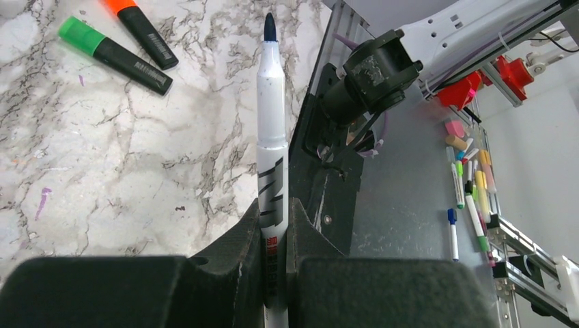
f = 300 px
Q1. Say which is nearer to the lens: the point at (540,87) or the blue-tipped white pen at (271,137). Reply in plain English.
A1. The blue-tipped white pen at (271,137) is closer to the camera.

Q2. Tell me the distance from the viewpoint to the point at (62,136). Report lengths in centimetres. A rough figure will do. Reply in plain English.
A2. Depth: 26 cm.

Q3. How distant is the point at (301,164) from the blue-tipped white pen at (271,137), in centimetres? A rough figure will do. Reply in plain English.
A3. ~32 cm

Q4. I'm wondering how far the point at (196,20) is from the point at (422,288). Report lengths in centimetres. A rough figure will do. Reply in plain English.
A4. Straight line: 44 cm.

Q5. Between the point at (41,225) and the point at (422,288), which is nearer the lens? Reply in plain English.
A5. The point at (422,288) is nearer.

